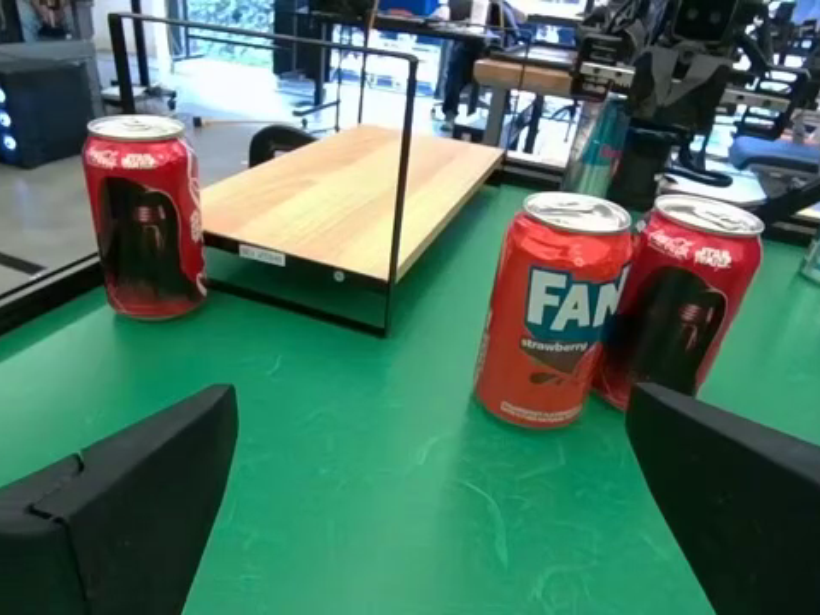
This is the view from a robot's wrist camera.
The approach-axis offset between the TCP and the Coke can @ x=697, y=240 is 18.3 centimetres.
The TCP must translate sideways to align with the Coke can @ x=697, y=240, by 15.1 centimetres right.
